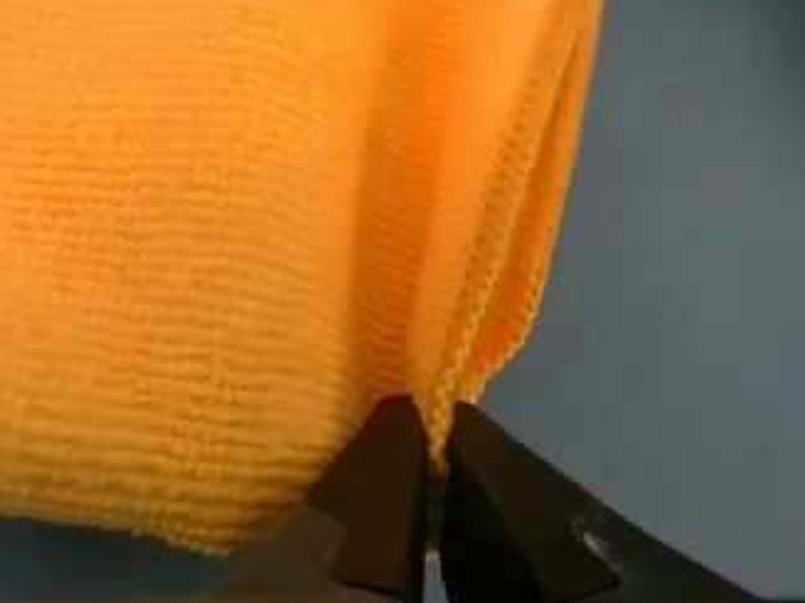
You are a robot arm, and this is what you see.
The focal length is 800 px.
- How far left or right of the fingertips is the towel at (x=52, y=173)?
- 4.8 cm to the left.
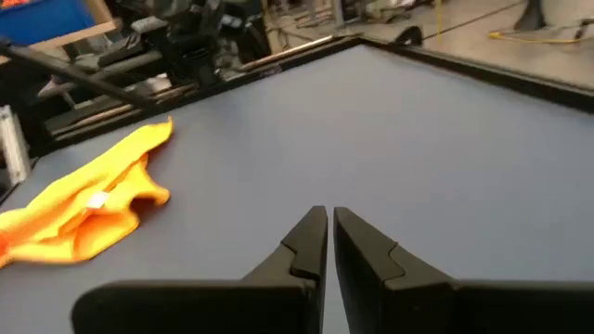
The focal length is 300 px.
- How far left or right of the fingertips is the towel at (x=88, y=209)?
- 25.0 cm to the left.
